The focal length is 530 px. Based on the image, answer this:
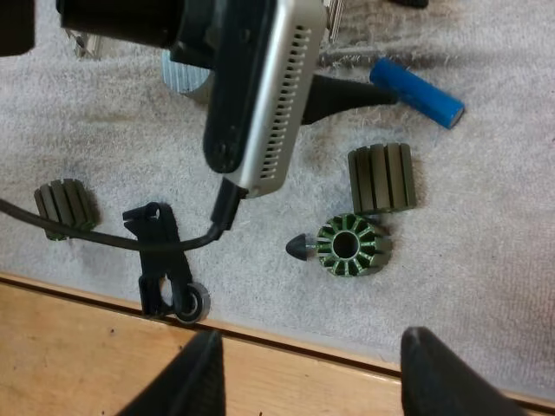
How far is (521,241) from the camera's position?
322mm

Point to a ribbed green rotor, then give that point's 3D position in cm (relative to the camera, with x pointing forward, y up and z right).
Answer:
(351, 247), at (33.0, -1.9, 4.2)

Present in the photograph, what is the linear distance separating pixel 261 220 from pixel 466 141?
6.08 inches

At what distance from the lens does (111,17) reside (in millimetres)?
238

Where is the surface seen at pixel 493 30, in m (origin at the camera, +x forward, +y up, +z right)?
(0.336, 0.117, 0.132)

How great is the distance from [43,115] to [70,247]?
0.426ft

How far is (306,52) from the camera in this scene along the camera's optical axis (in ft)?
0.668

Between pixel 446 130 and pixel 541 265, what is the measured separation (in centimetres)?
10.2

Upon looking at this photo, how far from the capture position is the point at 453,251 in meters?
0.338

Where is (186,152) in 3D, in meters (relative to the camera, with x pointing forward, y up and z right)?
(0.430, 0.052, -0.079)

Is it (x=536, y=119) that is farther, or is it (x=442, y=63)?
(x=442, y=63)

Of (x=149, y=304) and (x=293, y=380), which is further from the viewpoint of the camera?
(x=149, y=304)

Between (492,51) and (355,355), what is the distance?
21.7 centimetres

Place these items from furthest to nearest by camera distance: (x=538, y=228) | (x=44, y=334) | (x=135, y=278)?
(x=44, y=334) > (x=135, y=278) > (x=538, y=228)

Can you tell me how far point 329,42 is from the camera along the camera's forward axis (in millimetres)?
380

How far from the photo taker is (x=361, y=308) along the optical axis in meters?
0.361

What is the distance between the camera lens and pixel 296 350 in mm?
382

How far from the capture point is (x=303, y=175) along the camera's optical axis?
0.386m
